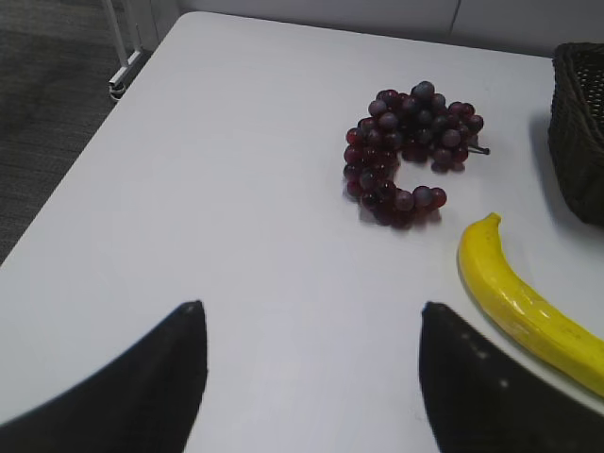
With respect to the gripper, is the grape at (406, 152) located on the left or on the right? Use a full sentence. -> Relative to the end effector, the grape at (406, 152) falls on the right.
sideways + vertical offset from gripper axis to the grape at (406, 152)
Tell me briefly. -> You'd move 10.8cm to the right and 4.3cm down.
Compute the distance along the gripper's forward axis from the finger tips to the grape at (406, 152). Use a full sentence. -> In the pointing direction, the distance still to close between the jaws and the grape at (406, 152) is 40.3cm.
